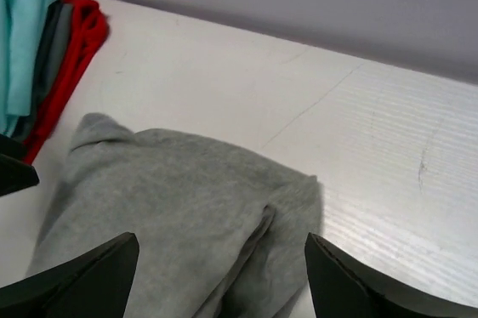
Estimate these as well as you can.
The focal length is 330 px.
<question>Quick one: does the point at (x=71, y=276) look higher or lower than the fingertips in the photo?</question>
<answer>lower</answer>
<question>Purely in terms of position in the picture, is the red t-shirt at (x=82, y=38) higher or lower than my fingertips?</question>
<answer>higher</answer>
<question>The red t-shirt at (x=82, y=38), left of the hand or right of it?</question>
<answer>left</answer>
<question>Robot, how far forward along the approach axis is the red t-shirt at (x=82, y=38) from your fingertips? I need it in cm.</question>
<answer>30.2</answer>
